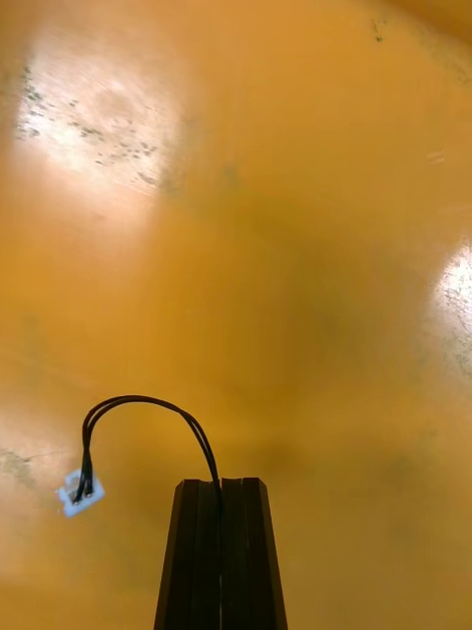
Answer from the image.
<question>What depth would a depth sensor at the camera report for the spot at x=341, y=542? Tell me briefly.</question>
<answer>146 mm.</answer>
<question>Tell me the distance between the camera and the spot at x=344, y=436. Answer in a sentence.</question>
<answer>It's about 136 mm away.</answer>
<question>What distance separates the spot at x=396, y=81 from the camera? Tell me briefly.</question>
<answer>112 mm from the camera.</answer>
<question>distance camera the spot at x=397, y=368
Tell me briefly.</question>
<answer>132 mm or so.</answer>
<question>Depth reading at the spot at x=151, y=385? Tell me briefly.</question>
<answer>Around 125 mm.</answer>
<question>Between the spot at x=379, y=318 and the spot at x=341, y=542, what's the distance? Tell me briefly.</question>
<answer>Approximately 85 mm.</answer>
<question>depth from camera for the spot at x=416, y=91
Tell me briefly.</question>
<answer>Estimated at 113 mm.</answer>
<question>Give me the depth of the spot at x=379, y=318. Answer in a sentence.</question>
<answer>I'd estimate 128 mm.</answer>
